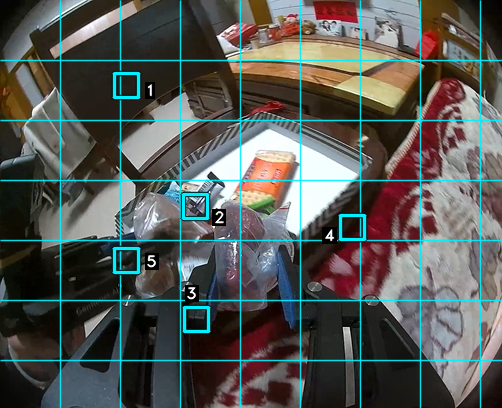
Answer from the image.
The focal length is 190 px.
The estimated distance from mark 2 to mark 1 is 314 mm.
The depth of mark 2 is 217 mm.
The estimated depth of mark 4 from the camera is 215 mm.
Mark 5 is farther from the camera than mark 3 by 53 mm.
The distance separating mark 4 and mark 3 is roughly 212 mm.
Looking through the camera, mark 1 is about 277 mm away.
